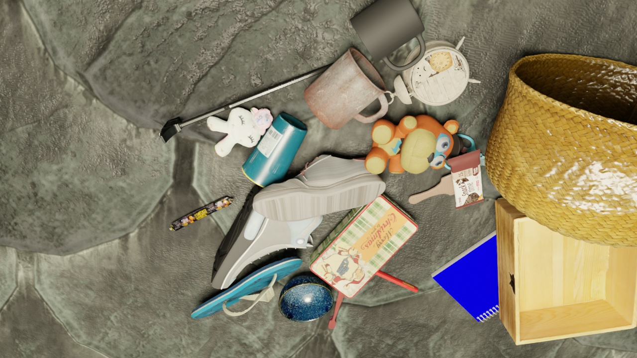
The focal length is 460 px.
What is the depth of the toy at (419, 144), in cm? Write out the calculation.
Edges: (371, 146), (463, 146)
Real span across the view ≈ 15.7 cm
Span in the image = 463 − 371 = 92 px
Distance = focal length × real span / span in the image = 460 × 15.7 / 92 = 78.5 cm
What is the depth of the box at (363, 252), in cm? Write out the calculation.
Edges: (398, 205), (328, 284)
Real span across the view ≈ 20.3 cm
Span in the image = √((398 − 328)² + (284 − 205)²) = 106 px
Distance = focal length × real span / span in the image = 460 × 20.3 / 106 = 88.1 cm
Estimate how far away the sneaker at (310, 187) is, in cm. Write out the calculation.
Edges: (253, 207), (381, 178)
Real span across the view ≈ 23.4 cm
Span in the image = √((381 − 253)² + (207 − 178)²) = 131 px
Distance = focal length × real span / span in the image = 460 × 23.4 / 131 = 82.2 cm
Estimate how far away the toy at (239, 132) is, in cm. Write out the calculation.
Edges: (210, 130), (269, 110)
Real span across the view ≈ 11.0 cm
Span in the image = √((269 − 210)² + (130 − 110)²) = 62 px
Distance = focal length × real span / span in the image = 460 × 11.0 / 62 = 81.6 cm
